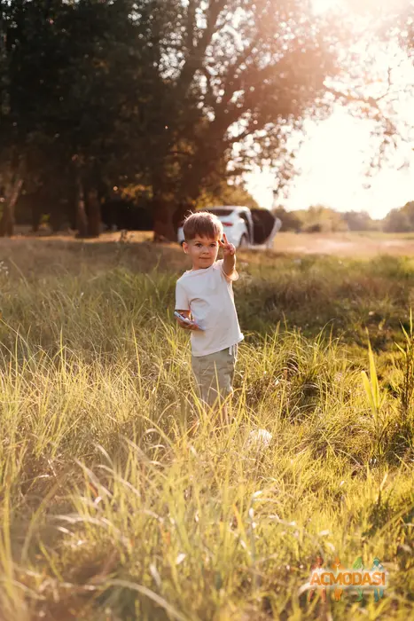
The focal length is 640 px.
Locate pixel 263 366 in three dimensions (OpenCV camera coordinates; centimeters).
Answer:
(43, 43, 492)

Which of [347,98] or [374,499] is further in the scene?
[347,98]

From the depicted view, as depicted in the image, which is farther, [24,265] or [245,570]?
[24,265]

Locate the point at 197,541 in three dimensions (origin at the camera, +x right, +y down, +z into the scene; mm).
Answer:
(-34, 815, 2271)

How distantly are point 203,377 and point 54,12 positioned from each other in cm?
1395

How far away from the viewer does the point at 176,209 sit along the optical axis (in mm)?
24281

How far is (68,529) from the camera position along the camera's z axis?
8.37ft

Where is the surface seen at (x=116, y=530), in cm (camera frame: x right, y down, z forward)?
(-32, 77, 226)

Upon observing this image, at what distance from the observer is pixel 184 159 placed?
62.6 feet

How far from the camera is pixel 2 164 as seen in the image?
67.6 ft

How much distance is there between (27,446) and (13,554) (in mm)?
940

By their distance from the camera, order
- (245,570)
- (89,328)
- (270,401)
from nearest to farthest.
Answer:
(245,570)
(270,401)
(89,328)

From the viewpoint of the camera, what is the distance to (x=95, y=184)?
57.5 feet

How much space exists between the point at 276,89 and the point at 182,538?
15772 millimetres

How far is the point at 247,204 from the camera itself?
4284cm

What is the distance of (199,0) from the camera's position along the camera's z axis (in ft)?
53.9

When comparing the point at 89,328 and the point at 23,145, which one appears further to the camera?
the point at 23,145

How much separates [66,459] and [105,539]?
2.86 feet

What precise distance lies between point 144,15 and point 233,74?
2.88m

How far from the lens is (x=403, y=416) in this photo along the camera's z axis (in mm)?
4277

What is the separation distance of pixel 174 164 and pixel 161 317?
13.9 m

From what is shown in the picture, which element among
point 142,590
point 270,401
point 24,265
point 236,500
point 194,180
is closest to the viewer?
point 142,590

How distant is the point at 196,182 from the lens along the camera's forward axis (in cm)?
1939
